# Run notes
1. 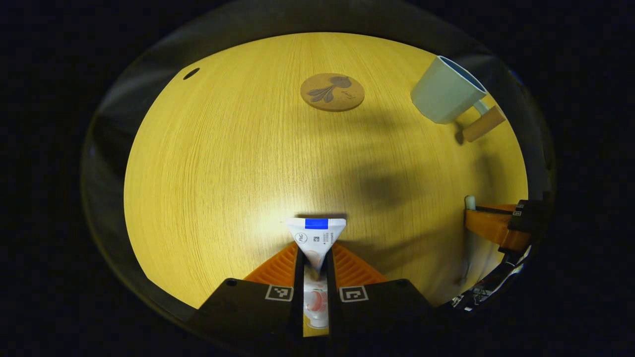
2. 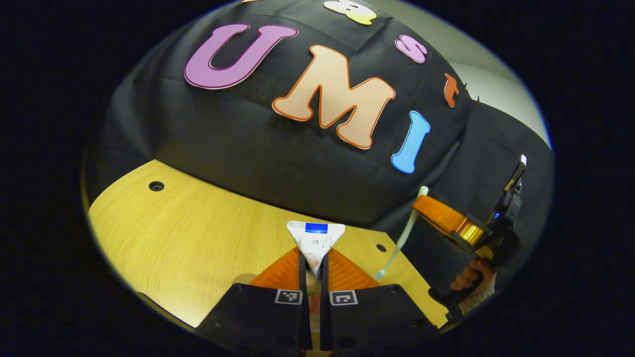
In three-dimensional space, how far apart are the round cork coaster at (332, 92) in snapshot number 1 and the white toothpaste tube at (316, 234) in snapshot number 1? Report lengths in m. 0.186 metres
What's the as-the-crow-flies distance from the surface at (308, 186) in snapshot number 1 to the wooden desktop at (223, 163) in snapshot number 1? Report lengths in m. 0.102 metres
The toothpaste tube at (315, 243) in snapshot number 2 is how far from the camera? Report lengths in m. 0.115 metres
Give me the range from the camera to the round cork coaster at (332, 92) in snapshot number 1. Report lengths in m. 0.173 metres
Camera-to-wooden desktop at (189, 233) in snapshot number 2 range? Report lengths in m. 0.238 metres
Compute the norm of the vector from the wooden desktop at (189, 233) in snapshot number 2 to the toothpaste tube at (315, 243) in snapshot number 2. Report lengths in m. 0.306 metres
